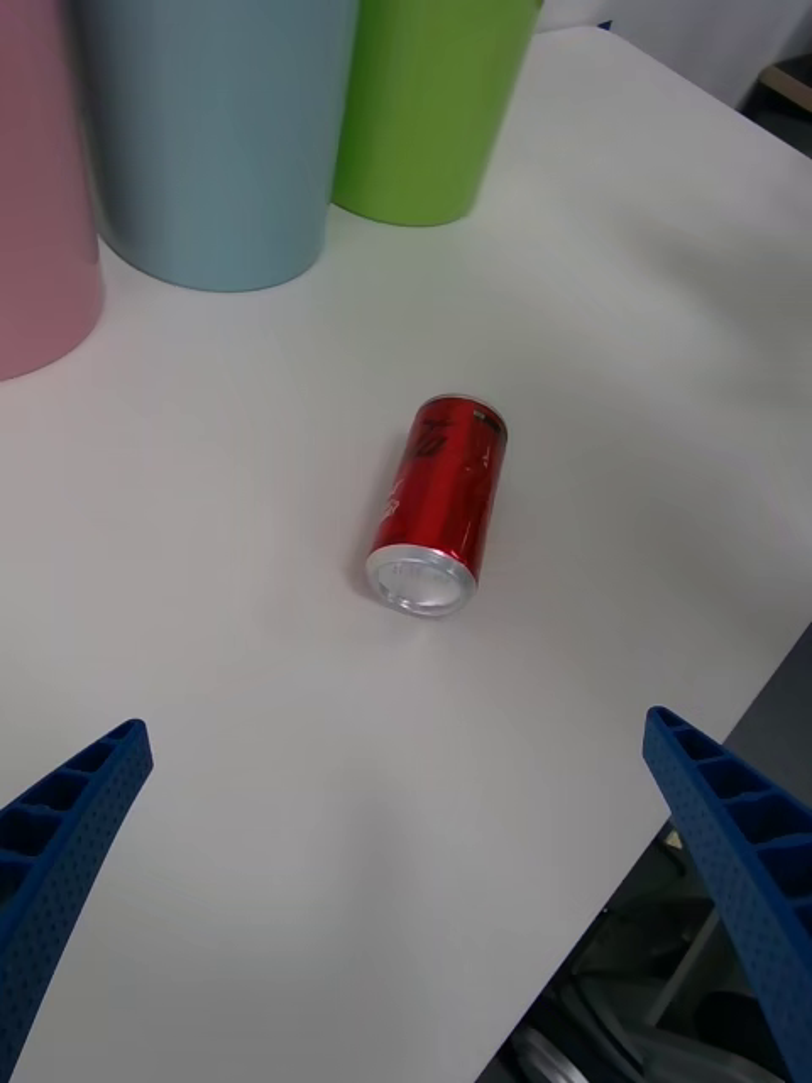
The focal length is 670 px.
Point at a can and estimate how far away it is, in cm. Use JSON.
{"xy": [437, 505], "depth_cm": 29.8}
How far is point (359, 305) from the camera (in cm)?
43.9
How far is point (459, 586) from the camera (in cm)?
29.6
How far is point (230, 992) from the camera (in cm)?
22.9
